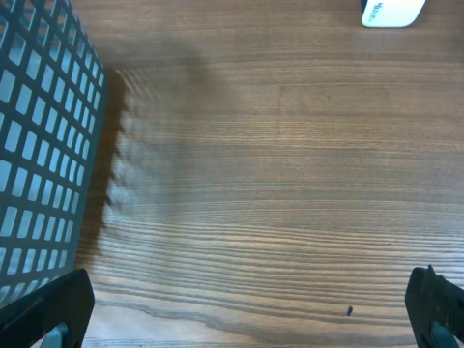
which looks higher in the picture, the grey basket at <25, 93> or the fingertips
the grey basket at <25, 93>

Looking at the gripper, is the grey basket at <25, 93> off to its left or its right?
left

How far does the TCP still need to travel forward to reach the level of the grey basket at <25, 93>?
21.6 centimeters

